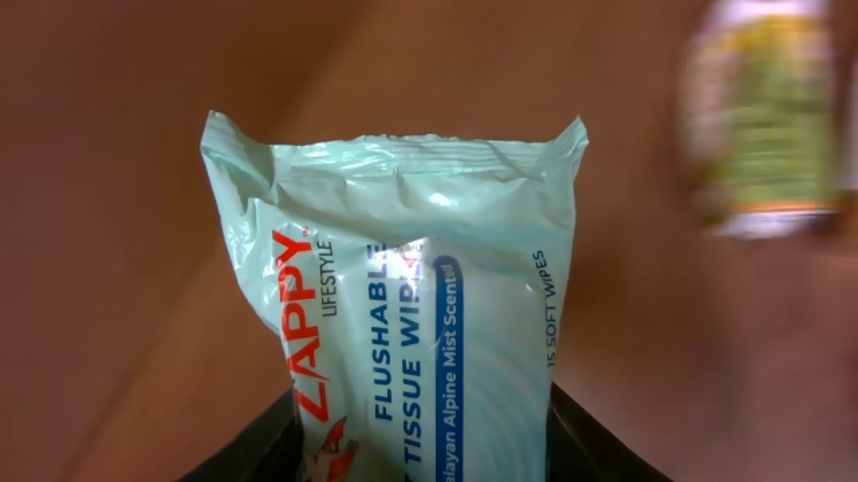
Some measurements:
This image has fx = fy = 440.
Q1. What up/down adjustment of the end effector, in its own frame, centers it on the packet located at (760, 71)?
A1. up by 0.058 metres

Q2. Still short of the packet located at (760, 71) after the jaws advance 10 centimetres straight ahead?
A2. yes

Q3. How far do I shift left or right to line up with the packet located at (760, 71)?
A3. right by 0.167 metres

